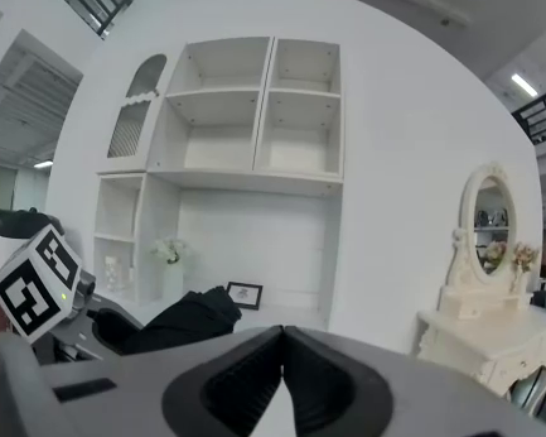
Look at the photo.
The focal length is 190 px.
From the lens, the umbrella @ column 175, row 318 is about 7.5 in away.
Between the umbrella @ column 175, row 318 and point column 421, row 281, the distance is 40.7 in.
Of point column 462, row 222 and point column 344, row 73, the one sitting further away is point column 462, row 222.
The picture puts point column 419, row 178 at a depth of 30.8 in.
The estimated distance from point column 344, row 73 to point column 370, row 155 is 14.9 in.
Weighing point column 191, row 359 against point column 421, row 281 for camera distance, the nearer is point column 191, row 359.
